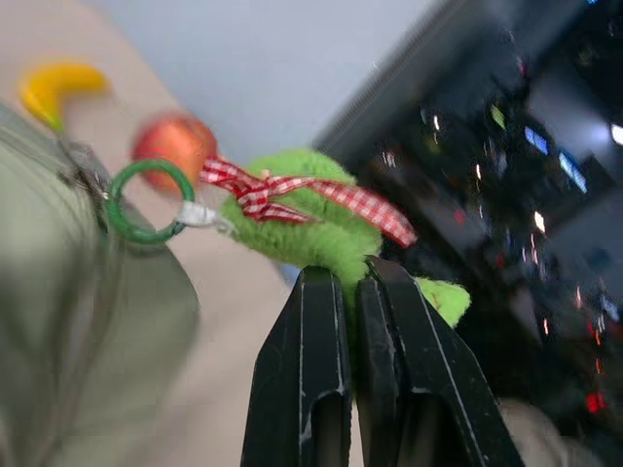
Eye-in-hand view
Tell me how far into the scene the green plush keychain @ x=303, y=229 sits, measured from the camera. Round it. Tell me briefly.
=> The camera sees the green plush keychain @ x=303, y=229 at a depth of 0.10 m.
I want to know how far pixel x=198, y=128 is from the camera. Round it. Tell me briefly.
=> Pixel x=198, y=128 is at a depth of 0.42 m.
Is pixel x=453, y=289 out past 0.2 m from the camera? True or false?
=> false
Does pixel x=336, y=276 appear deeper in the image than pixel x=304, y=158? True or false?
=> false
